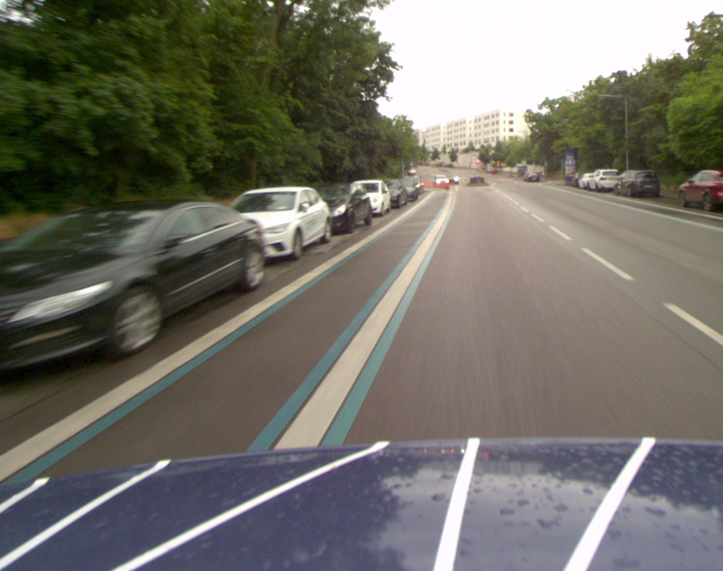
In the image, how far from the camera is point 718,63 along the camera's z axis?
25.9 m

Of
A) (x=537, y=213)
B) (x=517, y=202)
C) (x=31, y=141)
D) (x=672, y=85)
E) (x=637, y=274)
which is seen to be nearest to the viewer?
(x=637, y=274)

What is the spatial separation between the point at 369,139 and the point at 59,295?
132 ft

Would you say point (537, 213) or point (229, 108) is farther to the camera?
point (229, 108)

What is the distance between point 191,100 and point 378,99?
28912 millimetres

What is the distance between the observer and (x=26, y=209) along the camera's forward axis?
613 inches

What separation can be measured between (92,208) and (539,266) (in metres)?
14.1

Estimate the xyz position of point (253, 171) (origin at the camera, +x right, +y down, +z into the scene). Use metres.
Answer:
(-5.49, -6.05, 28.55)

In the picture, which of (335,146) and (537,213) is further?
(335,146)

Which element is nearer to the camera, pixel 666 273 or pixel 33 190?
pixel 666 273

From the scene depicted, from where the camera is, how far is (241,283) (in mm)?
7787

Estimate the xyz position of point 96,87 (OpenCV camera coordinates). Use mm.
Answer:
(-6370, -4940, 13777)

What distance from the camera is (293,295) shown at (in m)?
8.22

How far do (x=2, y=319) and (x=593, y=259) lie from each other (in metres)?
8.28

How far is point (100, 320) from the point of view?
202 inches

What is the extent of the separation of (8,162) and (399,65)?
35685 millimetres

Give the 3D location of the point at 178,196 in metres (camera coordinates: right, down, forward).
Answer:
(-6.81, -3.59, 21.80)

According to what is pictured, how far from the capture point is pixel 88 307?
509cm

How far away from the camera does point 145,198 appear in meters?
21.1

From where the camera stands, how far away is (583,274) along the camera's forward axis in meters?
7.92

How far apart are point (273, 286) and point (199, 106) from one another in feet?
38.9

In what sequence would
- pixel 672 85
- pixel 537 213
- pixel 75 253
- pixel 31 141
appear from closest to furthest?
1. pixel 75 253
2. pixel 31 141
3. pixel 537 213
4. pixel 672 85

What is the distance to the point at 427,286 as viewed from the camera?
317 inches
